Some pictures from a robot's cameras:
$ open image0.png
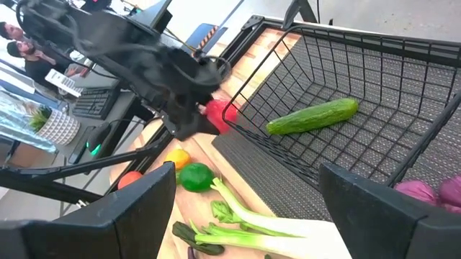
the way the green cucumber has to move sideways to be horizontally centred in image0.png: left.
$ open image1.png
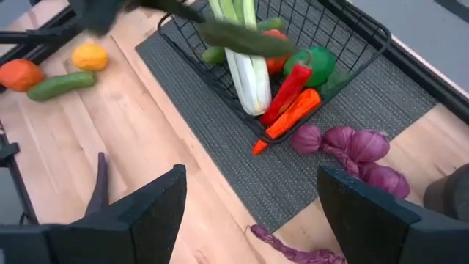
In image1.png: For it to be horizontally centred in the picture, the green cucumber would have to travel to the right.
